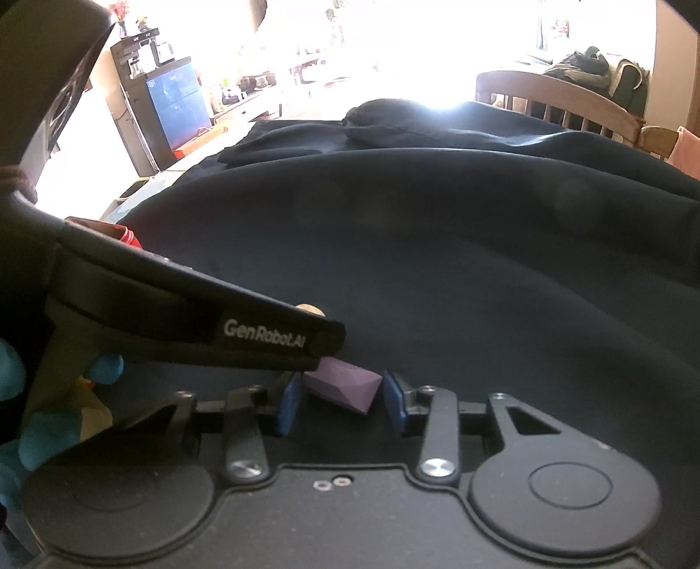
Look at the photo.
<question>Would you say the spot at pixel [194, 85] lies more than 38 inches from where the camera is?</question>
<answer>Yes.</answer>
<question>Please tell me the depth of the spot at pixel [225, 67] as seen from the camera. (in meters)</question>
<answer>2.233 meters.</answer>
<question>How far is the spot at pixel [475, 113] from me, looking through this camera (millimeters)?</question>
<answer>299 millimeters.</answer>
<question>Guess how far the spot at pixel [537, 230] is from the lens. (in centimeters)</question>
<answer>20.9 centimeters.</answer>
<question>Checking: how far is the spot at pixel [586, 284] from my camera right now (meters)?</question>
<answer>0.179 meters.</answer>
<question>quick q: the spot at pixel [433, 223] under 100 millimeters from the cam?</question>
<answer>No.</answer>
